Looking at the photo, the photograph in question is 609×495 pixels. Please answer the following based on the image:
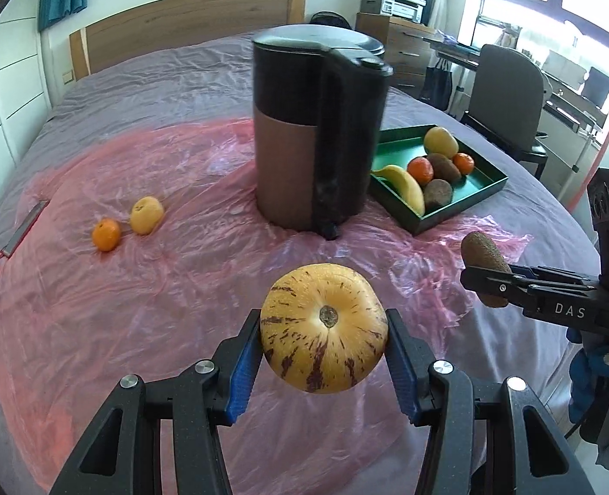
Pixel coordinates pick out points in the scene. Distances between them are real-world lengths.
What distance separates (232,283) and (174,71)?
119.6 cm

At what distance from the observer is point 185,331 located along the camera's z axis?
0.770 ft

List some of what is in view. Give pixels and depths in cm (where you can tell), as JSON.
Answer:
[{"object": "banana", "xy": [403, 184], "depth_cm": 36.4}, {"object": "grey chair", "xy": [507, 97], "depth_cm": 79.6}, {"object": "yellow fruit", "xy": [147, 214], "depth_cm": 30.7}, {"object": "pink plastic sheet", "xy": [147, 301], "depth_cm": 25.4}, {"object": "wooden headboard", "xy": [181, 28]}, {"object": "green tray", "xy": [463, 206], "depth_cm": 34.9}]

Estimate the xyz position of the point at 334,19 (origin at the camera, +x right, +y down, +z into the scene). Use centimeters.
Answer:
(17.6, -159.7, 134.5)

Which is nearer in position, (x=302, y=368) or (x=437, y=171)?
(x=302, y=368)

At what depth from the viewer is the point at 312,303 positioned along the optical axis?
0.312 feet

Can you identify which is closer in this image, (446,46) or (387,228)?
(387,228)

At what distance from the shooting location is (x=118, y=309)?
244 millimetres

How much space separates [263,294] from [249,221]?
12.1 cm

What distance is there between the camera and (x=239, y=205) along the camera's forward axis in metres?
0.358

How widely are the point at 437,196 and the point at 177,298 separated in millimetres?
357

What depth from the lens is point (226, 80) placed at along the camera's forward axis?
77.5cm

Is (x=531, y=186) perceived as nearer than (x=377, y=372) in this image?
No

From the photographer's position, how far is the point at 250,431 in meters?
0.176

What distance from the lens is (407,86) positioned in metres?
1.628

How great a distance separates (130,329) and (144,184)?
24.3 centimetres

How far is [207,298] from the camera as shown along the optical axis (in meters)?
0.259

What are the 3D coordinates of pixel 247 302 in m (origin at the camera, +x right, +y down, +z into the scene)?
(-0.058, 0.055, 0.260)
